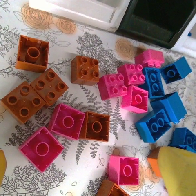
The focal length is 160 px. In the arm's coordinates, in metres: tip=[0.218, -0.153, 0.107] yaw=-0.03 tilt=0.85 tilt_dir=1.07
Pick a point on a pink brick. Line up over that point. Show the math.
Pink brick: pixel (123, 169)
Spot straight below the gripper: (47, 151)
Error right in the picture ≈ 0.094 m
Error up in the picture ≈ -0.022 m
Picture right, in the arm's axes = (cos(yaw), sin(yaw)) = (cos(-0.03), sin(-0.03)) = (1.000, -0.030)
Picture up, in the arm's axes = (-sin(yaw), cos(yaw)) = (0.030, 1.000)
Move = error right × picture right + error up × picture up = 0.094 × (1.000, -0.030) + (-0.022) × (0.030, 1.000) = (0.093, -0.025) m
Goal = tip + move = (0.218, -0.153) + (0.093, -0.025) = (0.311, -0.178) m
Length of the move = √(0.093² + (-0.025)²) = 0.096 m
Lined up before moving (within 0.02 m)? 0.096 ≥ 0.02, so no
